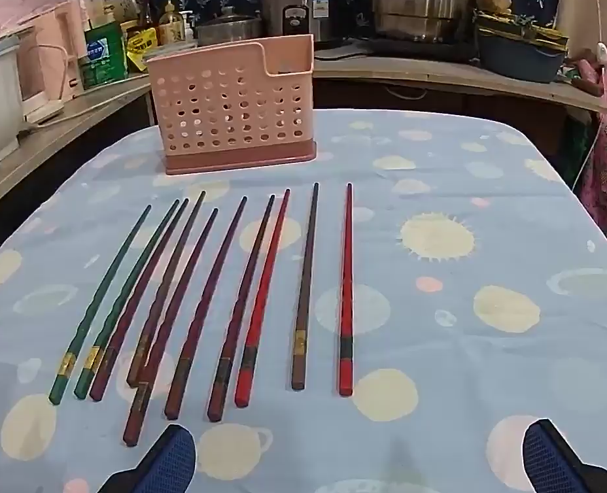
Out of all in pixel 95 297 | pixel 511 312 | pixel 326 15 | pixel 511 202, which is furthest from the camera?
pixel 326 15

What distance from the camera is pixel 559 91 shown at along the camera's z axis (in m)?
0.771

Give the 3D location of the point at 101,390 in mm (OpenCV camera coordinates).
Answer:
(-131, 84, 222)

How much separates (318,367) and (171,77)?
14.23 inches

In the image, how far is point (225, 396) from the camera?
0.213 m

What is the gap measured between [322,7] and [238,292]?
1005 millimetres

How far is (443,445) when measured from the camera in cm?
17.4

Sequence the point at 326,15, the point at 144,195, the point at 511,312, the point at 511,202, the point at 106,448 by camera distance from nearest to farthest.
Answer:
the point at 106,448, the point at 511,312, the point at 511,202, the point at 144,195, the point at 326,15

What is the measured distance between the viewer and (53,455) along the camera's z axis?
0.186m

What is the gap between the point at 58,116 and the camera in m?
0.675

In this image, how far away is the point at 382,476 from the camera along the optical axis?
165mm

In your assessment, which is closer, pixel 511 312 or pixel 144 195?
pixel 511 312

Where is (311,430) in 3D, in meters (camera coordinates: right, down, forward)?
(0.002, 0.093, 0.191)

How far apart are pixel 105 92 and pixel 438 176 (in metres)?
0.733

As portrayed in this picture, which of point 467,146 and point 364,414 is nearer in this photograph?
point 364,414

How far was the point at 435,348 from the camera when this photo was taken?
227mm

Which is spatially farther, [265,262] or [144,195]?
[144,195]

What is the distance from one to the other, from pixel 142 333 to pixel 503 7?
46.78 inches

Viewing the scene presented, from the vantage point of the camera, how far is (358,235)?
33.0cm

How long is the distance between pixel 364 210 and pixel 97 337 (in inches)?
9.68

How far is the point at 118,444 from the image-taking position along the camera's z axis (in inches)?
7.54

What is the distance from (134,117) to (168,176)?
0.441m

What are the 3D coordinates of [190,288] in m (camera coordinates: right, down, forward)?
(-0.085, 0.029, 0.295)
